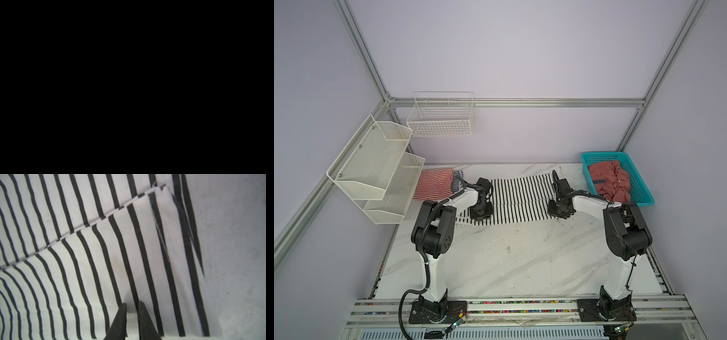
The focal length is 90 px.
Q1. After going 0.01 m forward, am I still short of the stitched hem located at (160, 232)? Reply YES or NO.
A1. YES

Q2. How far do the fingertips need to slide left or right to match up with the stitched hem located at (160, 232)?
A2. 0.027 m right

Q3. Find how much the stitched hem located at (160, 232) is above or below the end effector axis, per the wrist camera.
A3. 0.066 m up

